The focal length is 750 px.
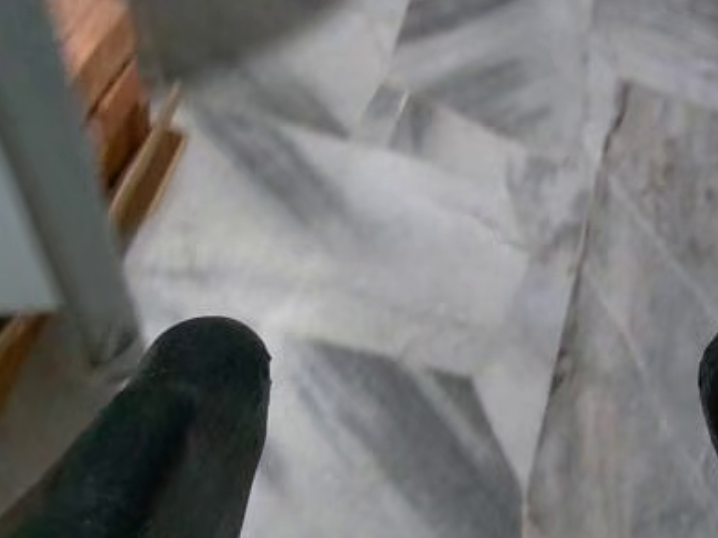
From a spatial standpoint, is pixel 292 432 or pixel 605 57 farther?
pixel 605 57

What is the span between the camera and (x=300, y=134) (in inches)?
41.55

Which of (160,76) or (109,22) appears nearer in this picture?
(109,22)

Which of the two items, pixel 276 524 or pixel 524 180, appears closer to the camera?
pixel 276 524

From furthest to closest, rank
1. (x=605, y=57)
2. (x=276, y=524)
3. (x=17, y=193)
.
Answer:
(x=605, y=57) > (x=276, y=524) > (x=17, y=193)

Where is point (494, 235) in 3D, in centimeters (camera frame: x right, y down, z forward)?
(18.4, -4.3, 101.4)

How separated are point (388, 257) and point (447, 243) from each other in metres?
0.085

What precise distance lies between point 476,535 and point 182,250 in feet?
1.558

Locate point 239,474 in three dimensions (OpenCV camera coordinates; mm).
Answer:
(-15, 26, 94)

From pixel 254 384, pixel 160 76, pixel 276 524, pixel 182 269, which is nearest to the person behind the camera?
pixel 254 384

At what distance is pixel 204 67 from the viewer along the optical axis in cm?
109.7

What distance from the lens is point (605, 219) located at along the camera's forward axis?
3.483 feet

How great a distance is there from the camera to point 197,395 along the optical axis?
0.083 meters

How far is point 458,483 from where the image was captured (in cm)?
81.7

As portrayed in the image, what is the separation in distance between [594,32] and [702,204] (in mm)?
383

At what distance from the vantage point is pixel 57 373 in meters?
0.820

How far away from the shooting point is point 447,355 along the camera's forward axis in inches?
35.50

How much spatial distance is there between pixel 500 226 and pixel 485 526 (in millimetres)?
411

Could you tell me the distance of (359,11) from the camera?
1.224m

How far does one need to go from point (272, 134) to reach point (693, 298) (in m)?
0.620

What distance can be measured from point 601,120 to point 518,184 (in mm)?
220

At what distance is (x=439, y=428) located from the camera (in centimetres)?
84.9

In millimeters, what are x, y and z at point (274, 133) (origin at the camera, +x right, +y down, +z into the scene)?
(-112, -181, 1050)
